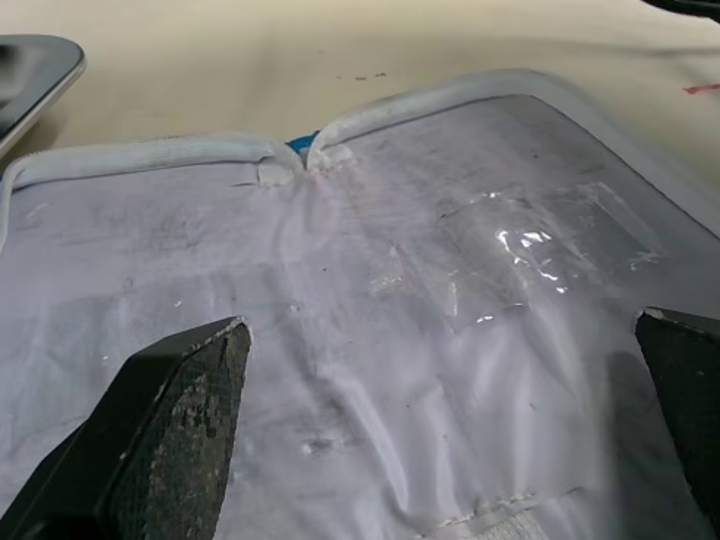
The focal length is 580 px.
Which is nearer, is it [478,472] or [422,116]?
[478,472]

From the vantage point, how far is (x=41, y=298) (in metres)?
0.126

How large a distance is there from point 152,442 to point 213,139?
116 millimetres

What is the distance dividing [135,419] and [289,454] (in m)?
0.040

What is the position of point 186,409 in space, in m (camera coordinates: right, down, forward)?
(-0.022, 0.018, 0.073)

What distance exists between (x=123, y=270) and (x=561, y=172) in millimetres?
110

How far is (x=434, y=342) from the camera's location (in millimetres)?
111

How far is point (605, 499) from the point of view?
0.086 meters

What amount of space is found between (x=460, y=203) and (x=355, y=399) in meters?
0.060

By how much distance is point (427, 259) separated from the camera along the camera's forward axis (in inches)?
5.06

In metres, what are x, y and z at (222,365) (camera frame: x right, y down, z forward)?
(-0.020, 0.014, 0.086)

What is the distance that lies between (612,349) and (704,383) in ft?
0.105

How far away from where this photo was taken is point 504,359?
0.107 meters

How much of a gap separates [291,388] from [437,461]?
3.0 centimetres

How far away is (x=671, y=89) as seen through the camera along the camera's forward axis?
0.672 ft

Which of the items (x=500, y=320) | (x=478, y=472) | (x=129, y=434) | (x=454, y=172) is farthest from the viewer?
(x=454, y=172)

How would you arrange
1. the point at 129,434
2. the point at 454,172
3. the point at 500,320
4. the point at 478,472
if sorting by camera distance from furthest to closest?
the point at 454,172
the point at 500,320
the point at 478,472
the point at 129,434

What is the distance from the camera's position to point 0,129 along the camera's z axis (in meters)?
0.174

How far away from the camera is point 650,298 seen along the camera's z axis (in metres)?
0.114

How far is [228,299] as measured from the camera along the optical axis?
12.5cm

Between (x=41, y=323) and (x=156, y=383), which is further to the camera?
(x=41, y=323)

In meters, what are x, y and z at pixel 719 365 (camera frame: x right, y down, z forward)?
(0.047, 0.013, 0.072)

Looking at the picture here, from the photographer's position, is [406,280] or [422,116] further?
[422,116]
